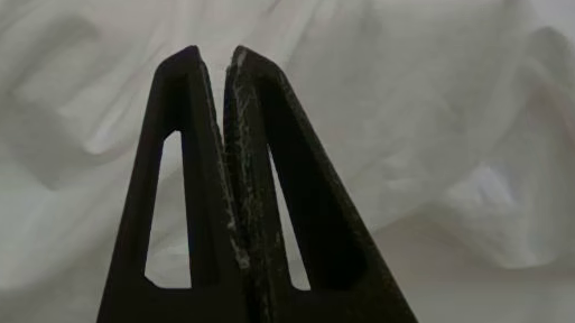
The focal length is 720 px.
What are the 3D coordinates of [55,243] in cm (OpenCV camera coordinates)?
(-10.1, 3.6, 30.7)

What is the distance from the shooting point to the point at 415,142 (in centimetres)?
30.8

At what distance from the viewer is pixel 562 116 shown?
0.304m

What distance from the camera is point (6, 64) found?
0.289 meters

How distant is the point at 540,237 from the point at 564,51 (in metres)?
0.093

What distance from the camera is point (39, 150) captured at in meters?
0.297

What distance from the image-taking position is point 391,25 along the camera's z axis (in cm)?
28.0

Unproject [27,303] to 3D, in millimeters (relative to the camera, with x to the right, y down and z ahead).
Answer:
(-118, 64, 318)

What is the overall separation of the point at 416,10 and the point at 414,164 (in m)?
0.067

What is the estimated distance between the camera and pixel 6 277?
0.310 meters

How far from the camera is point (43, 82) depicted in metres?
0.291

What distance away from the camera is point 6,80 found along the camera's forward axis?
0.953 ft

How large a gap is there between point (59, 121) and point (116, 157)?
1.13 inches

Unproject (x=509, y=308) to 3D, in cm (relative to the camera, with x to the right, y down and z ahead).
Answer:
(10.9, 7.3, 39.2)

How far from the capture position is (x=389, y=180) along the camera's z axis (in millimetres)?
315

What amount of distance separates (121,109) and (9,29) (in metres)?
0.060

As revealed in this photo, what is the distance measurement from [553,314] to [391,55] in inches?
7.27
